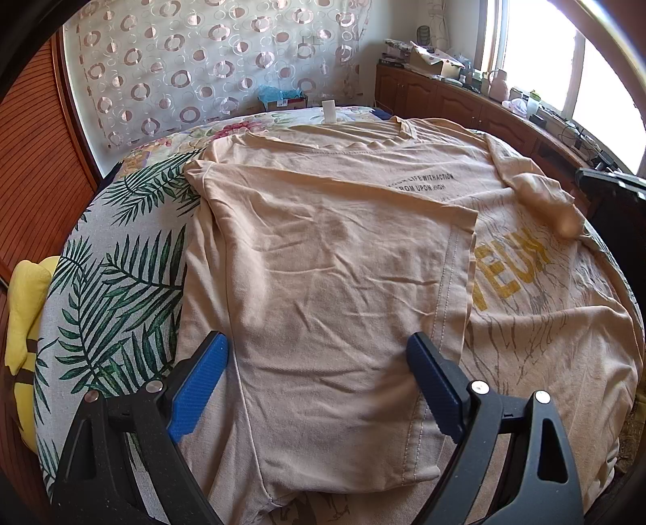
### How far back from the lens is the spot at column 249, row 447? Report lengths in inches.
about 3.2in

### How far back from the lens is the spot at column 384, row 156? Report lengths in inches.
about 8.8in

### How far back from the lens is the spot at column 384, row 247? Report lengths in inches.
about 5.7in

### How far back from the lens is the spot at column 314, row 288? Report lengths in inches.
about 5.0in

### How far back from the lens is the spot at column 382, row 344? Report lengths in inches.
about 4.3in

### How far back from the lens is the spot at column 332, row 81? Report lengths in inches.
about 58.4in

